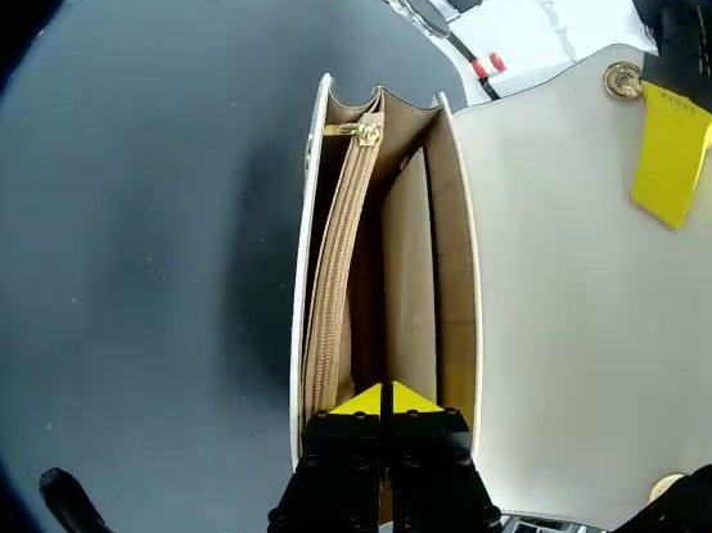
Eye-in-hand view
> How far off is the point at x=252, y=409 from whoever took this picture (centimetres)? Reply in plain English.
The camera is separated from the point at x=252, y=409 by 17.7 cm.
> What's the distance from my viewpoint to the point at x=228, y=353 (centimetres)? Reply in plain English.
The point at x=228, y=353 has a depth from the camera of 17.3 cm.
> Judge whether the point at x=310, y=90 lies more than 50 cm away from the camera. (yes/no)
no
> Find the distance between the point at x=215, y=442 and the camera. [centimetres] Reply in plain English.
Along the camera's viewing axis, the point at x=215, y=442 is 15.3 cm out.
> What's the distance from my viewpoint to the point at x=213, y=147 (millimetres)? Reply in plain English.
The camera is separated from the point at x=213, y=147 by 173 mm.
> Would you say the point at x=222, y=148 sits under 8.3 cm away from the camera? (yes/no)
no
